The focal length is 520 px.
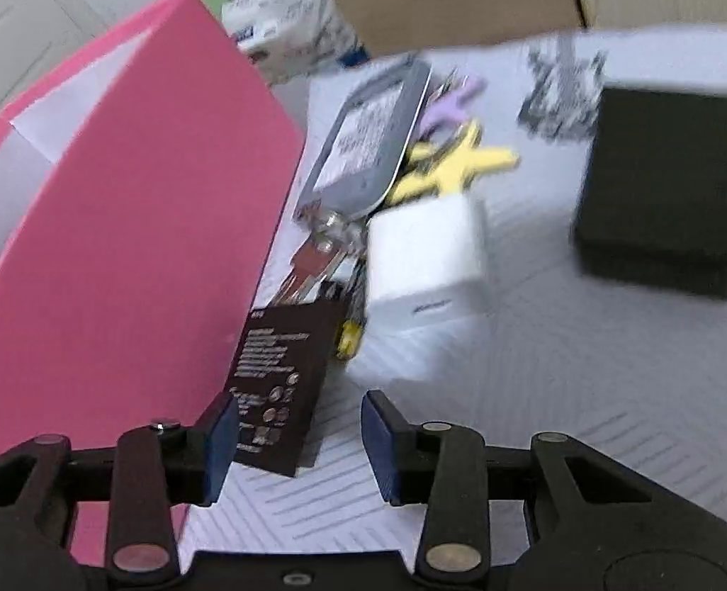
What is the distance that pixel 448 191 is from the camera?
0.677 ft

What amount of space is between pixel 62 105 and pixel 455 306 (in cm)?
28.6

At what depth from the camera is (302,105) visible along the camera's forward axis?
0.305m

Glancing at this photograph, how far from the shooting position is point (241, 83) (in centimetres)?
24.1

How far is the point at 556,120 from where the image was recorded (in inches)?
8.43

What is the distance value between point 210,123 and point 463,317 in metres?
0.136

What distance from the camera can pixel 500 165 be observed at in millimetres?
208

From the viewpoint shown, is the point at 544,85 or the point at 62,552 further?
the point at 544,85

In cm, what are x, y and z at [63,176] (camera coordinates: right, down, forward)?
(-9.7, -3.9, 15.0)

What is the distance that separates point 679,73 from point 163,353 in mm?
253

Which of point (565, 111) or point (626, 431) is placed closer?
point (626, 431)

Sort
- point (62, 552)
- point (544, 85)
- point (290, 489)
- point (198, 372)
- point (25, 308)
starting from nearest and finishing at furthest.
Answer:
1. point (62, 552)
2. point (25, 308)
3. point (290, 489)
4. point (198, 372)
5. point (544, 85)

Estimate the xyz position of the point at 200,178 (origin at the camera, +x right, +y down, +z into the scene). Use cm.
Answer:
(-6.8, -4.9, 21.0)

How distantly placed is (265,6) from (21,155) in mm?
1063

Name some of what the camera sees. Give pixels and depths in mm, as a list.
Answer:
- pink box (128,251): 174 mm
- white patterned cover (618,433): 140 mm
- dark brown card (280,384): 188 mm
- black box (660,193): 151 mm
- yellow clip (462,164): 211 mm
- white cube (424,257): 180 mm

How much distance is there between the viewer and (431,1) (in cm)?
93.2

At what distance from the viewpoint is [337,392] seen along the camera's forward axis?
0.190 meters

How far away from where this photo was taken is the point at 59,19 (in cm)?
131.3
